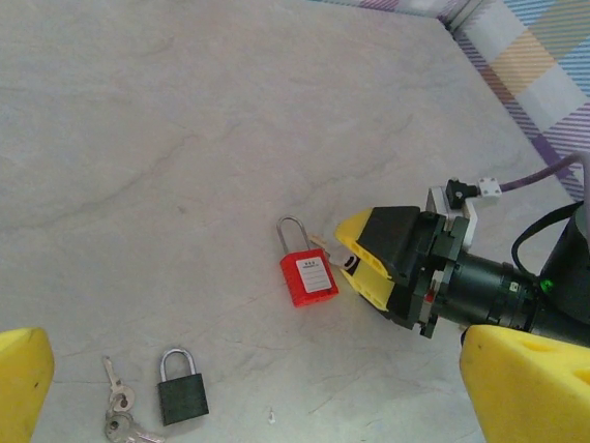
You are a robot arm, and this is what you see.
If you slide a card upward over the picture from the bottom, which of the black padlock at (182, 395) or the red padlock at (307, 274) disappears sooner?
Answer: the black padlock
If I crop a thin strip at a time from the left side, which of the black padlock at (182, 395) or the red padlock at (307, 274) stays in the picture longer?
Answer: the red padlock
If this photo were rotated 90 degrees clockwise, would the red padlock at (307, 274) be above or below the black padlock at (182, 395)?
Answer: below
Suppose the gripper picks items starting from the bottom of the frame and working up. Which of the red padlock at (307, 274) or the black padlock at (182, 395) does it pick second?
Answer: the red padlock
